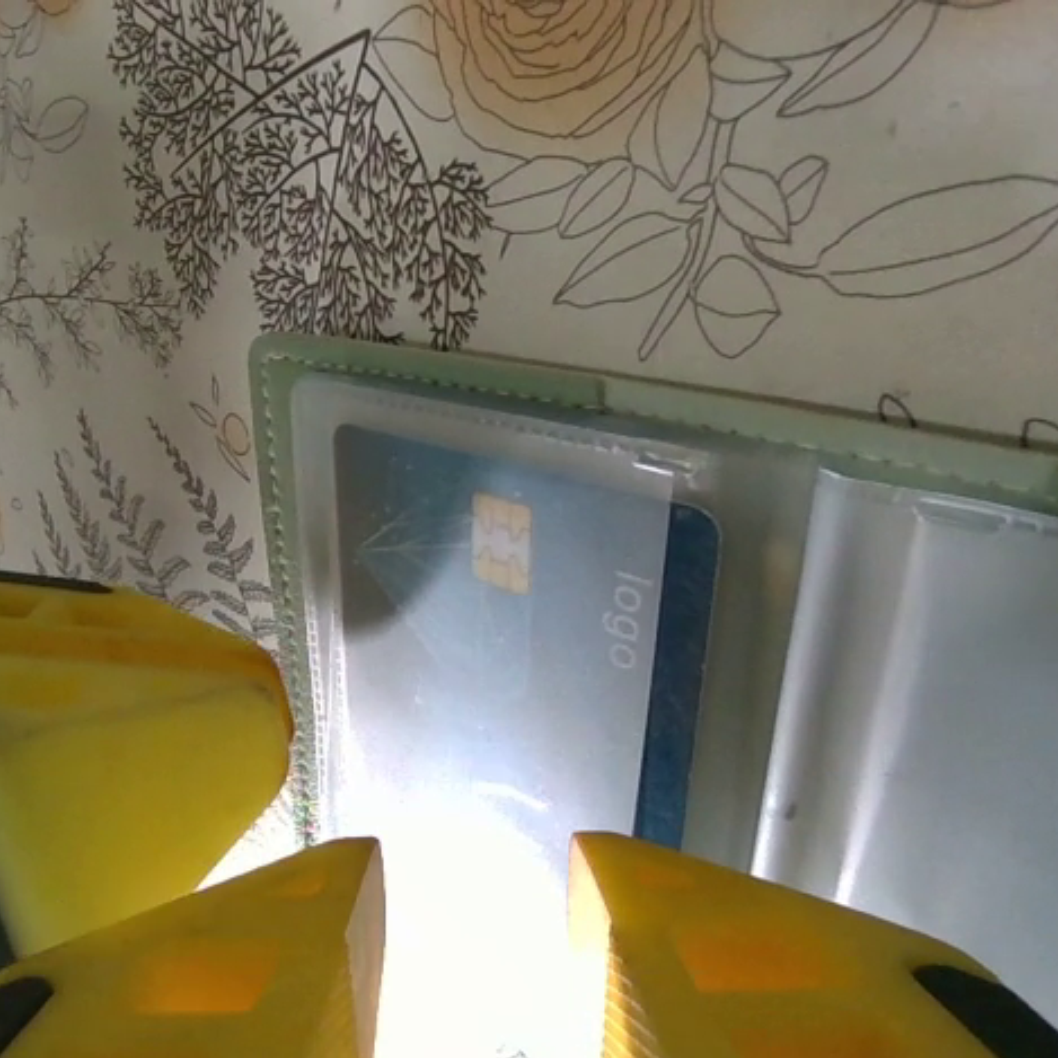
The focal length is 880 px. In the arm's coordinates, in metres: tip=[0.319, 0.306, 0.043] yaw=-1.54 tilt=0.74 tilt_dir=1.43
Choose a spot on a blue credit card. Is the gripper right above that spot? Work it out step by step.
Blue credit card: pixel (495, 621)
Going straight down, the gripper lands at: (606, 776)
Error right in the picture ≈ -0.017 m
Error up in the picture ≈ 0.017 m
Picture right, in the arm's axes = (cos(yaw), sin(yaw)) = (cos(-1.54), sin(-1.54)) = (0.031, -1.000)
Picture up, in the arm's axes = (-sin(yaw), cos(yaw)) = (1.000, 0.031)
Move = error right · picture right + error up · picture up = -0.017 · (0.031, -1.000) + 0.017 · (1.000, 0.031) = (0.016, 0.018) m
Goal = tip + move = (0.319, 0.306) + (0.016, 0.018) = (0.335, 0.324) m
Length of the move = √(0.016² + 0.018²) = 0.024 m
Lined up (within 0.02 m)? 0.024 ≥ 0.02, so no
